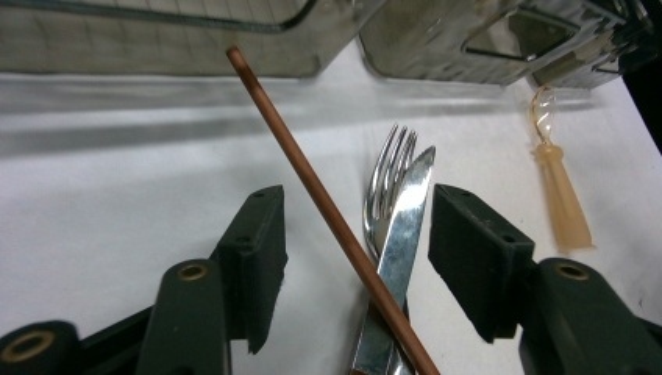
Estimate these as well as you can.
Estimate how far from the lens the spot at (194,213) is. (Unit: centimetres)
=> 11.2 centimetres
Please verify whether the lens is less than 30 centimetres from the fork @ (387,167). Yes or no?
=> Yes
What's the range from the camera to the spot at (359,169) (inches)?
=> 6.2 inches
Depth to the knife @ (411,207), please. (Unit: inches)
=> 6.0 inches
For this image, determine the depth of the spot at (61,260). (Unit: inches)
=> 3.6 inches
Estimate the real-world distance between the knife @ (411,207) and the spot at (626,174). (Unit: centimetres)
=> 34.1 centimetres
